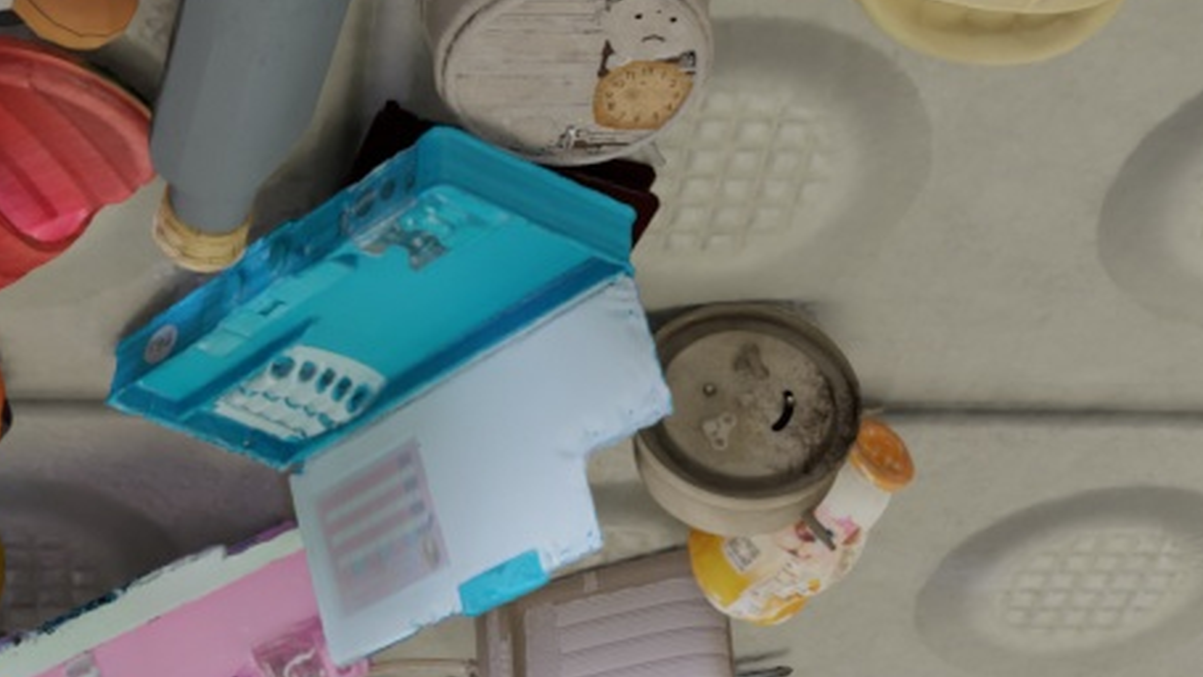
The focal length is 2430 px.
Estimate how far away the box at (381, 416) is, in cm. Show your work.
Opposite edges: (111, 388), (669, 406)
Real size ≈ 21.3 cm
Size in pixels = sqrt((669 - 111)^2 + (406 - 388)^2) = 558 px
Depth = focal length * real size / size in pixels = 2430 * 21.3 / 558 = 92.8 cm
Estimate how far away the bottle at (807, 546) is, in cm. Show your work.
Opposite edges: (704, 595), (913, 458)
Real size ≈ 10.9 cm
Size in pixels = sqrt((913 - 704)^2 + (595 - 458)^2) = 250 px
Depth = focal length * real size / size in pixels = 2430 * 10.9 / 250 = 105.9 cm
